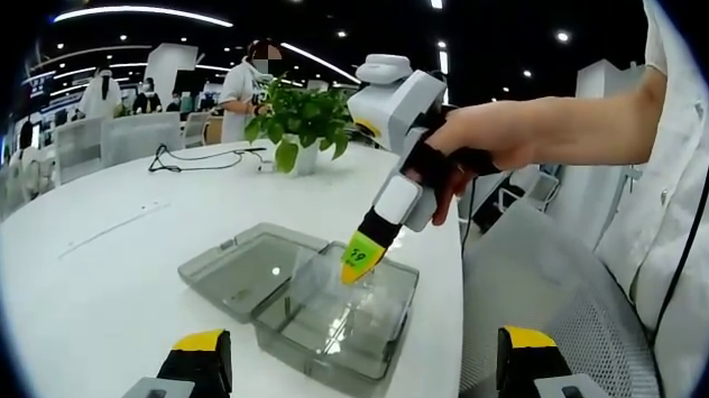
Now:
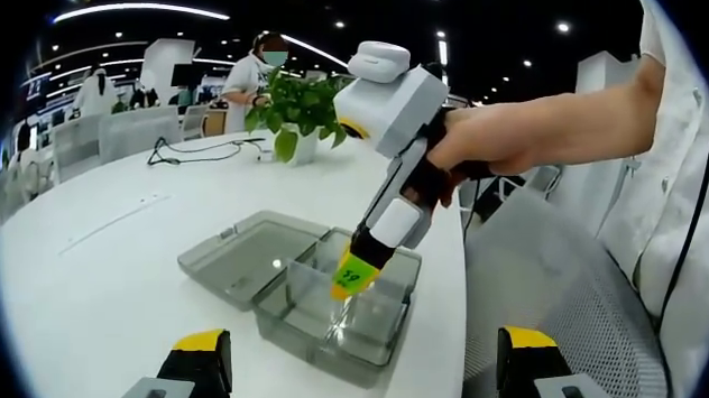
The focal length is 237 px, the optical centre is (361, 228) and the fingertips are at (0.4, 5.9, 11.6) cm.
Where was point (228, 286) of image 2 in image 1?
[227, 298]
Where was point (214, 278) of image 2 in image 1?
[214, 290]
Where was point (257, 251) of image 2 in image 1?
[257, 264]
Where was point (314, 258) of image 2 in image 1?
[312, 272]
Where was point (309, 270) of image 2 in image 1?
[308, 282]
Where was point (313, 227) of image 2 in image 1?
[312, 240]
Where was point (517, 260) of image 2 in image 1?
[515, 271]
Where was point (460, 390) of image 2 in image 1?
out of view
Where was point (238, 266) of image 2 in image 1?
[238, 278]
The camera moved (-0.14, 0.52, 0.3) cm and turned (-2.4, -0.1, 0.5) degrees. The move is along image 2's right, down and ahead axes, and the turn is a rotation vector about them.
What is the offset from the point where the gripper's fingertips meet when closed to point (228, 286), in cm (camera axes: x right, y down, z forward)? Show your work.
In image 1: (227, 298)
Lens distortion: too large to triangulate
Depth by eye ≈ 19.4 cm
Right of the camera ≈ -12.6 cm
Down from the camera ≈ 5.5 cm
From the fingertips = (right, down, depth) − fingertips = (-12.6, 5.5, 19.4) − (0.4, 5.9, 11.6) = (-13.0, -0.4, 7.8) cm
Between the fingers? no
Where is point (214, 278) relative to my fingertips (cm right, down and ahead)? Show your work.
In image 1: (214, 290)
Lens distortion: too large to triangulate
Depth by eye ≈ 19.8 cm
Right of the camera ≈ -14.5 cm
Down from the camera ≈ 4.9 cm
From the fingertips = (right, down, depth) − fingertips = (-14.5, 4.9, 19.8) − (0.4, 5.9, 11.6) = (-14.9, -1.0, 8.2) cm
Between the fingers? no
